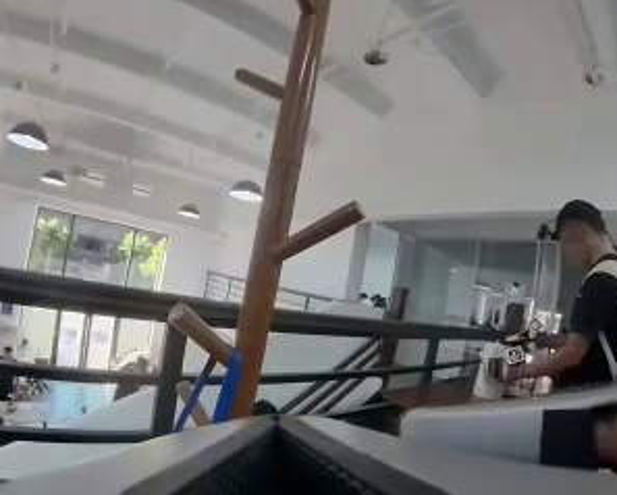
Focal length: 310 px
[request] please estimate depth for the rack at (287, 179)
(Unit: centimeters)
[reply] Approximately 29.9 cm
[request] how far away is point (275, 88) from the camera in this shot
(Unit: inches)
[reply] Approximately 13.3 in
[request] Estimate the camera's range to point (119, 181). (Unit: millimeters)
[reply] Approximately 5053 mm
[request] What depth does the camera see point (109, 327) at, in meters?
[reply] Approximately 5.724 m
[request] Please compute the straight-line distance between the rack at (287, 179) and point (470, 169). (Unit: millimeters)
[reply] Approximately 3780 mm
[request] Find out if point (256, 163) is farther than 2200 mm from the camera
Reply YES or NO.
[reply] YES
